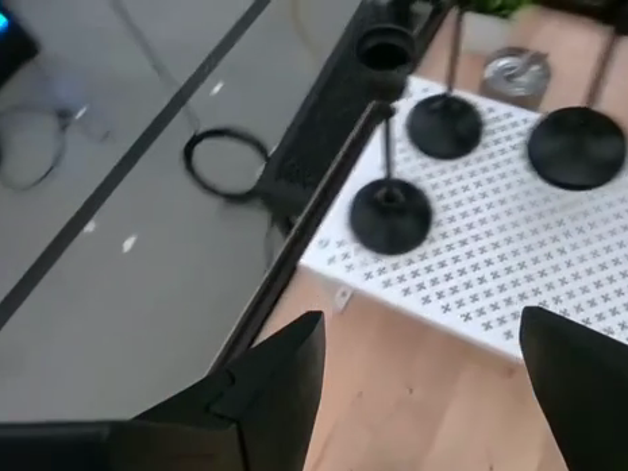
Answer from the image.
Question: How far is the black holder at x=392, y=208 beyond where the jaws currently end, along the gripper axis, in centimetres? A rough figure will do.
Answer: 24

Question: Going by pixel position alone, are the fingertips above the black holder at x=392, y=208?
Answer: no

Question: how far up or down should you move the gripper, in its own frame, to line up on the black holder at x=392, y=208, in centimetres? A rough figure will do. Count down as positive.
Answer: 3

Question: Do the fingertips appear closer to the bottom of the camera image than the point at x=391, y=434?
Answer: no

